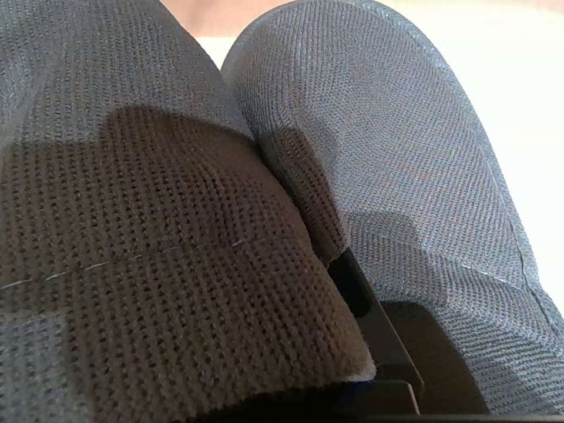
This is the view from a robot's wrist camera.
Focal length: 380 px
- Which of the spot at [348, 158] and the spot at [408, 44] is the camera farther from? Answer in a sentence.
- Between the spot at [348, 158] and the spot at [408, 44], the more distant from the lens is the spot at [408, 44].
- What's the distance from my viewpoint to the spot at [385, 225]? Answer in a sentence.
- Measured from the camera, the spot at [385, 225] is 12.1 cm away.
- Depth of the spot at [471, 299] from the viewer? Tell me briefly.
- The spot at [471, 299] sits 11.2 cm from the camera.
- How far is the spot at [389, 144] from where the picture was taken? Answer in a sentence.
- Seen from the camera, the spot at [389, 144] lies at a depth of 13.2 cm.
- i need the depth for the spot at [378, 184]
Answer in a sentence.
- Looking through the camera, the spot at [378, 184] is about 12.5 cm away.
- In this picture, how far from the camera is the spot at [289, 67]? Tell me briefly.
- The depth of the spot at [289, 67] is 12.3 cm.
